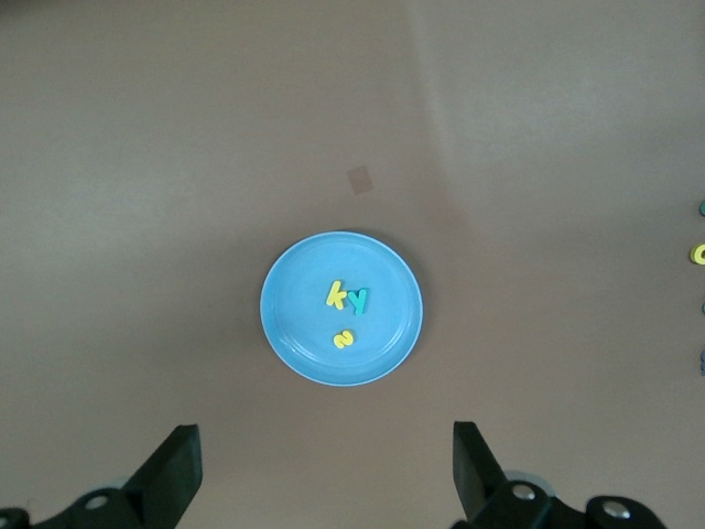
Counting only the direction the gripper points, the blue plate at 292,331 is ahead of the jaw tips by 15 inches.
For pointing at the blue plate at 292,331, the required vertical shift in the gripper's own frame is down.
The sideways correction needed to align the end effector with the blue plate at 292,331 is 3 inches left.
